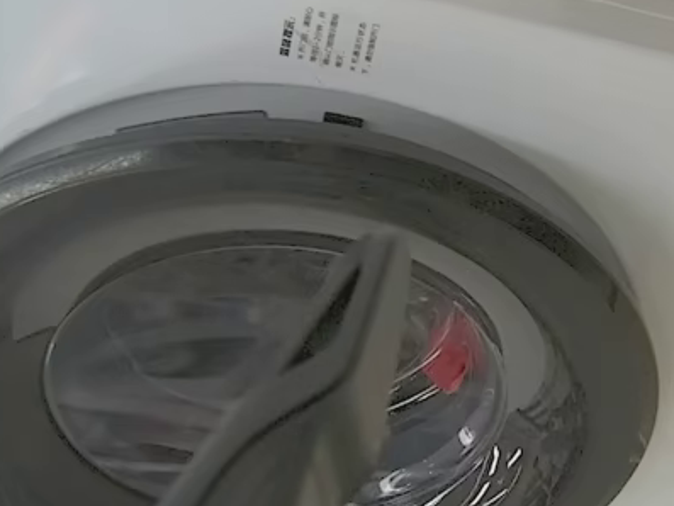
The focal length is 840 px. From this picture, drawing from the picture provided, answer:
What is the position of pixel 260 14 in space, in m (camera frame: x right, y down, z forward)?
(-0.038, -0.120, 0.432)

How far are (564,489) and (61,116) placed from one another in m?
0.424

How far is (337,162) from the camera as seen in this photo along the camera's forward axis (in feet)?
1.385

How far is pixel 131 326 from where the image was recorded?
0.579 meters

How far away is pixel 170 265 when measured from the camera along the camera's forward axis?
0.523 meters

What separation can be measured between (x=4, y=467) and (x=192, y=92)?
31.1 cm

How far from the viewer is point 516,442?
0.624 m

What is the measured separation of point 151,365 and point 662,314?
0.352 meters

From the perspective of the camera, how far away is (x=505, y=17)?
42.1 cm

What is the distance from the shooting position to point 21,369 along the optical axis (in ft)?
1.889

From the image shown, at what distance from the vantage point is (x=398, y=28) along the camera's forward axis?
0.429m

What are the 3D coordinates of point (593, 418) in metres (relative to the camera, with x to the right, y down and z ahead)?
(0.174, 0.117, 0.563)

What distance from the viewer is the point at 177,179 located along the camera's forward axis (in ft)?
1.438

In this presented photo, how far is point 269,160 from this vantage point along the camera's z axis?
0.424m

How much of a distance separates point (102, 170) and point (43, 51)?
73 mm

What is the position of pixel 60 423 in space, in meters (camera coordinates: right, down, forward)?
(-0.181, 0.114, 0.629)
